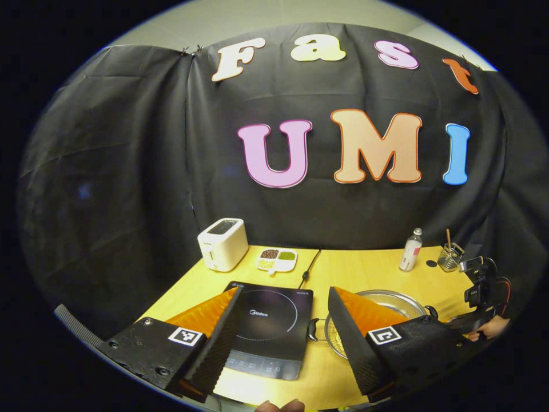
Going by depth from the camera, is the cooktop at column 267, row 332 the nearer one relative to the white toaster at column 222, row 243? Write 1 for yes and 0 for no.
1

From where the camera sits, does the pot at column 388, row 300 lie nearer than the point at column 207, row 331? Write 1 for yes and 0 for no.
0

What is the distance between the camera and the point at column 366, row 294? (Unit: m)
0.368 metres.

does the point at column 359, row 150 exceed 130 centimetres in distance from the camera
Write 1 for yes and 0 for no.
0

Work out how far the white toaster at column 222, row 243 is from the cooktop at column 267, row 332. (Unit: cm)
36.9 centimetres.

